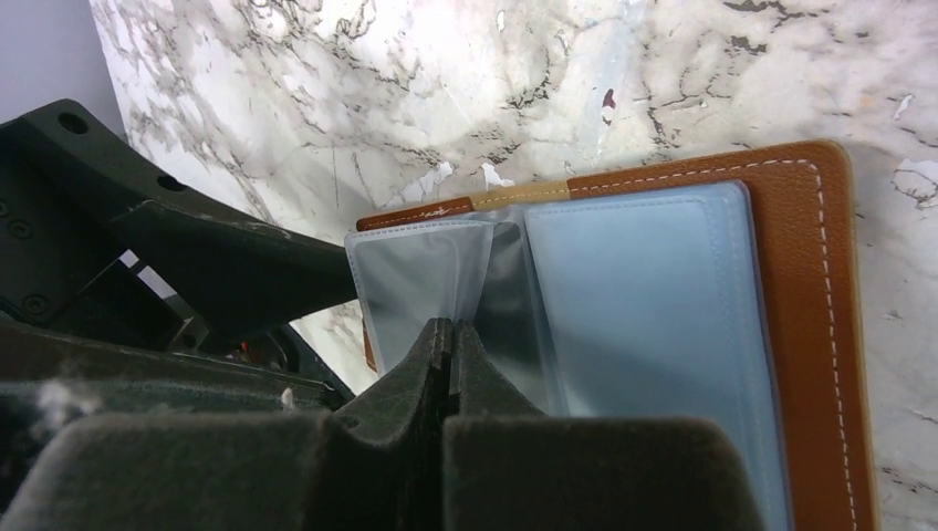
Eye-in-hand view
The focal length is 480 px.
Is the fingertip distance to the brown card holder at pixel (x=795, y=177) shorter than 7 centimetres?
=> no
